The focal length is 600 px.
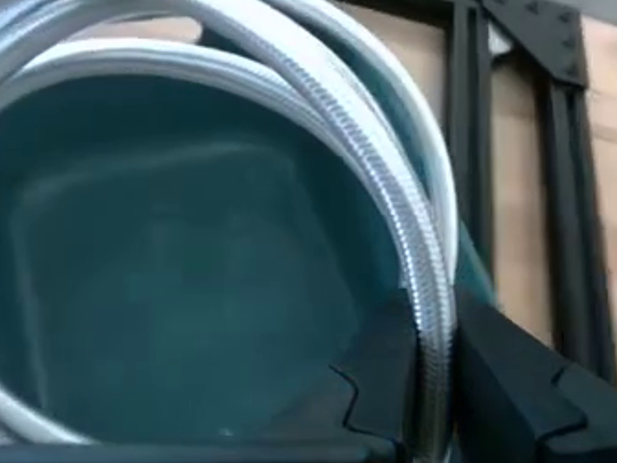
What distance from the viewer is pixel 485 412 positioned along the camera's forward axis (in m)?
0.079

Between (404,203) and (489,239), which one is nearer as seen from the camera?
(404,203)

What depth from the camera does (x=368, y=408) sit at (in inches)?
2.54

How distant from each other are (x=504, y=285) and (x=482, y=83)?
10.7 cm

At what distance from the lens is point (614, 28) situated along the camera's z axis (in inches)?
13.96

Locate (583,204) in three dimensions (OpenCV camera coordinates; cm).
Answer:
(13.4, -1.3, 27.6)

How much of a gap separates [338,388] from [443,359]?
0.025m

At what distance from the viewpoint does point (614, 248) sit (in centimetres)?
28.1

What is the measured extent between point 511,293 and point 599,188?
87 mm

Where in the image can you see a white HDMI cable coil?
[169, 59]

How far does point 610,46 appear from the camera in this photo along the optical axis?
13.63 inches

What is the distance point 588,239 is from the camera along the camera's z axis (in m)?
0.268

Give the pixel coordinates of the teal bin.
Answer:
(151, 261)

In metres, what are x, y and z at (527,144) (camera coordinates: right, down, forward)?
(0.115, -0.046, 0.300)

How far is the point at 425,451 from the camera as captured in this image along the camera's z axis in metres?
0.089

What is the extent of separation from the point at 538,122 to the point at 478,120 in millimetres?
44

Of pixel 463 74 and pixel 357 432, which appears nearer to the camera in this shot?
pixel 357 432

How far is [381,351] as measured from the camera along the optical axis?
79 mm
